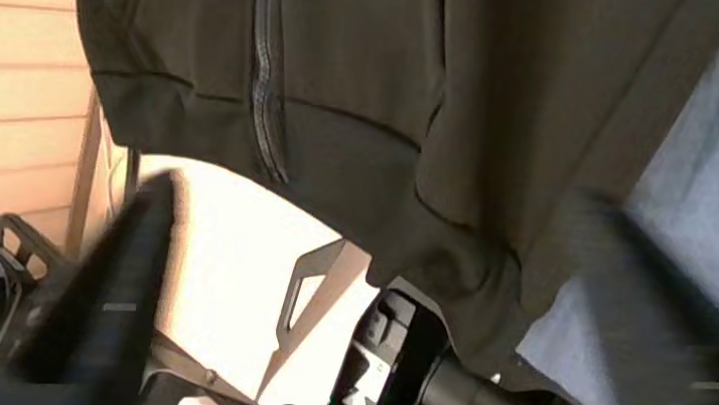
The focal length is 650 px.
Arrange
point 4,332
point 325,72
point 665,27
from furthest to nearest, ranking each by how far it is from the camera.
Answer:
1. point 4,332
2. point 325,72
3. point 665,27

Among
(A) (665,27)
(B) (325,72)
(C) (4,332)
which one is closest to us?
(A) (665,27)

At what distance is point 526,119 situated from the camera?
0.271 meters

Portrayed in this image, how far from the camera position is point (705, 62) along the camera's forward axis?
0.753 ft

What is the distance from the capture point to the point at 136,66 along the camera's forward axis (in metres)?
0.447

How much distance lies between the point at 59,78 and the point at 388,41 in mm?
1383

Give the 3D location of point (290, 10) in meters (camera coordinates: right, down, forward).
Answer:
(-0.037, -0.101, 0.342)

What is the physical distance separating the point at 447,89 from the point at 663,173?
0.301 feet

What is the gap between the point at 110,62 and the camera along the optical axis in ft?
1.473

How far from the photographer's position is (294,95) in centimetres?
36.4

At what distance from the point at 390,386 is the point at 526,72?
0.661m

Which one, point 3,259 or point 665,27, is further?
point 3,259

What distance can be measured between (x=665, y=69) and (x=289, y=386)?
747 mm

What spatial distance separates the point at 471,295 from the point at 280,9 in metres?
0.179

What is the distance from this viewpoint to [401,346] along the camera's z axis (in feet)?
2.738

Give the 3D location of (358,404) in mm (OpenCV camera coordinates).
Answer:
(-3, 279, 888)

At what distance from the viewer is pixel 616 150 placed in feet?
0.814

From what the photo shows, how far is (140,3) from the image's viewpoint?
1.378 ft

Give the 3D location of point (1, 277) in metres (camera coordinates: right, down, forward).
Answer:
(-0.325, 0.068, 0.562)

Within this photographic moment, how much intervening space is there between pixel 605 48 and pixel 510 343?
5.32 inches

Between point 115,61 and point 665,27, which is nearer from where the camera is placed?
point 665,27

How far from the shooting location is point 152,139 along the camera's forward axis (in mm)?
469

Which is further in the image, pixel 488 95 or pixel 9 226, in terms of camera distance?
pixel 9 226
